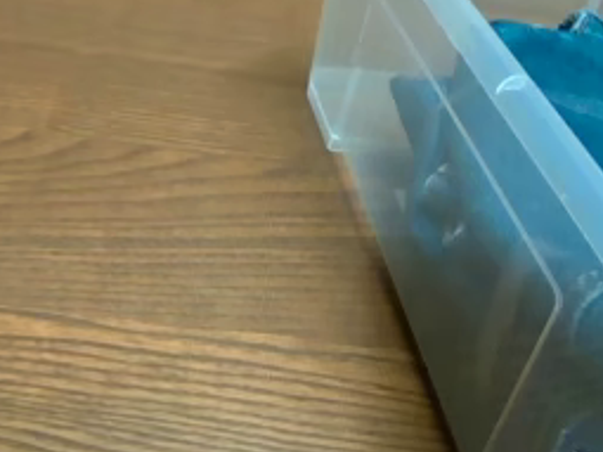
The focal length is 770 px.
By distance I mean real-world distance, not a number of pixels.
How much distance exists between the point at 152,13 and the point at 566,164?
354mm

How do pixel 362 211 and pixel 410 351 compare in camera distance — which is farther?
pixel 362 211

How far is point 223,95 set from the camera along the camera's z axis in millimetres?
446

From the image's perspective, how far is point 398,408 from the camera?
12.18 inches

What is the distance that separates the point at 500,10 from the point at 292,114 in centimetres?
14.0

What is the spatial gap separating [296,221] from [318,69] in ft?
0.357

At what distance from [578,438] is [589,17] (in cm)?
27.0

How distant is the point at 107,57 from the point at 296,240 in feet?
0.574

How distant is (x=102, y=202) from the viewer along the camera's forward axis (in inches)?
13.93

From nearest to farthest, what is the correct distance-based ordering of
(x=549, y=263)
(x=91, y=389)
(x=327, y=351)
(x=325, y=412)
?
(x=549, y=263)
(x=91, y=389)
(x=325, y=412)
(x=327, y=351)

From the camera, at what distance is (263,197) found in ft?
1.264

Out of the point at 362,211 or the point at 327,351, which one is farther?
the point at 362,211

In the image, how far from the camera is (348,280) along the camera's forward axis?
357 mm

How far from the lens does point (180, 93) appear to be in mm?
438

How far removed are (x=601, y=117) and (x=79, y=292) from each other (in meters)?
0.248

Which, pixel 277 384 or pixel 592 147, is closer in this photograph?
pixel 277 384

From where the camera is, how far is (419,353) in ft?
1.096

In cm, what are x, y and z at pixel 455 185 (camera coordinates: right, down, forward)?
(5.4, -1.5, 28.7)

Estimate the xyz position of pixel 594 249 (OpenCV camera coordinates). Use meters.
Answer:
(0.070, 0.006, 0.199)

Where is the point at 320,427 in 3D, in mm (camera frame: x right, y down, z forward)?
(6, 75, 293)

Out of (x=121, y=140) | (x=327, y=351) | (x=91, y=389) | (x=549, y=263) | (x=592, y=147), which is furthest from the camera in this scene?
(x=121, y=140)

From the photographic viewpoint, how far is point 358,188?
1.292 ft

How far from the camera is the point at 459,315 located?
287 millimetres
